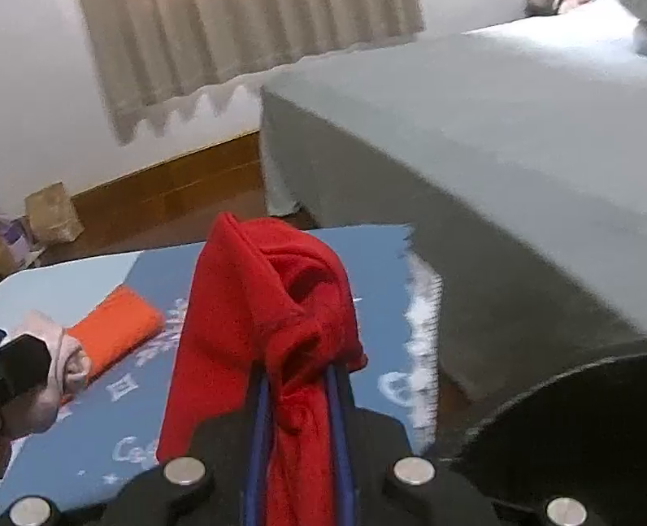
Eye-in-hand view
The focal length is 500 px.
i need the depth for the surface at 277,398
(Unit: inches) around 4.2 inches
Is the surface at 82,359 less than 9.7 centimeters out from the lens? no
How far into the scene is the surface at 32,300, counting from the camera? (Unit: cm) around 56.5 centimeters
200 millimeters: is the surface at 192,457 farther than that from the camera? no
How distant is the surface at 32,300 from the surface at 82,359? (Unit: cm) around 47.5 centimeters
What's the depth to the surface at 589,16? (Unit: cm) around 180.3 centimeters
